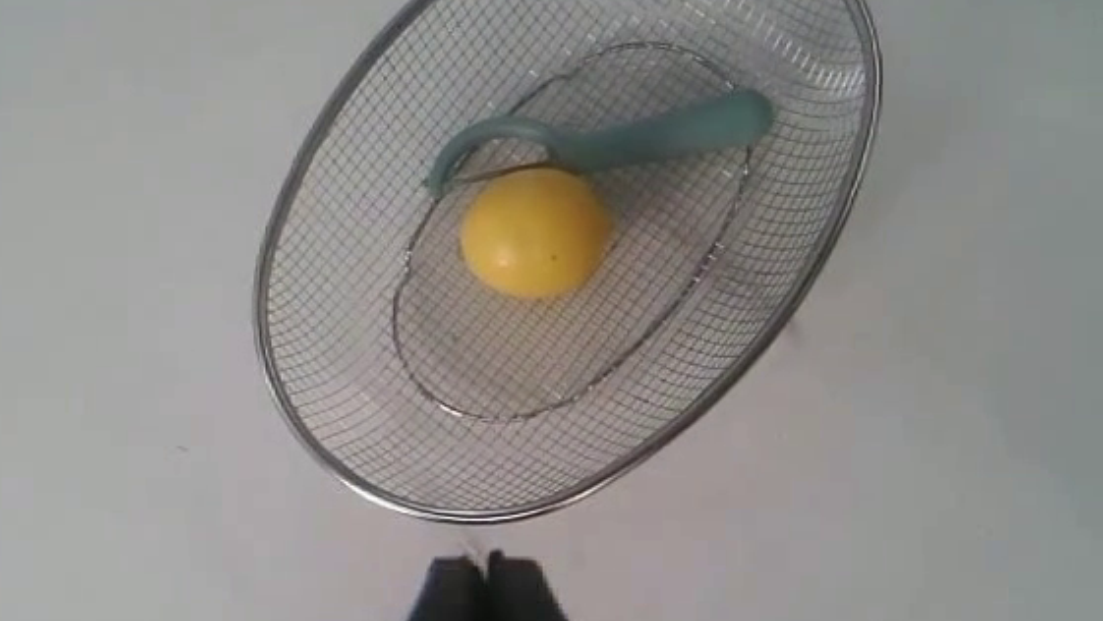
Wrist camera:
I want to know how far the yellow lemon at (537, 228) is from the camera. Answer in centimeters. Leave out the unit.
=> 40.3
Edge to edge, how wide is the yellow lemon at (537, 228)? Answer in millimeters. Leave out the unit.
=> 61
